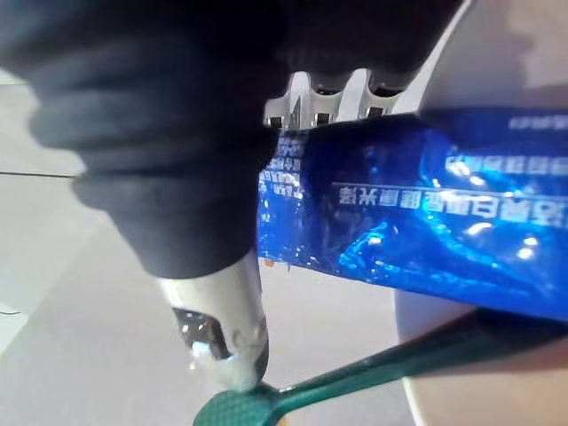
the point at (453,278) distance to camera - 8 cm.
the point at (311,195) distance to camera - 10 cm.
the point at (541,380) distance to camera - 9 cm.
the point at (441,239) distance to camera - 8 cm.
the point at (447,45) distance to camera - 12 cm.
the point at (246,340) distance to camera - 8 cm.
